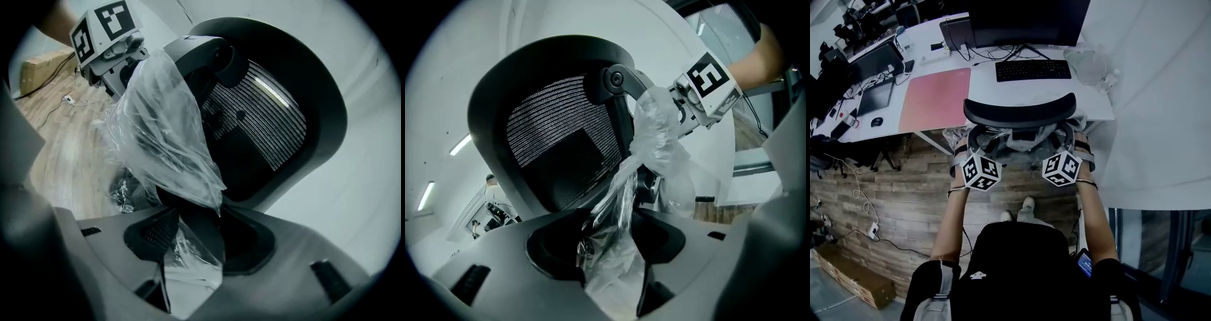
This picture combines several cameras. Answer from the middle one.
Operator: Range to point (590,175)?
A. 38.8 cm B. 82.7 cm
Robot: B
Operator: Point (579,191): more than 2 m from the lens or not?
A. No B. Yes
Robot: A
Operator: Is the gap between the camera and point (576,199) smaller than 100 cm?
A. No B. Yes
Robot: B
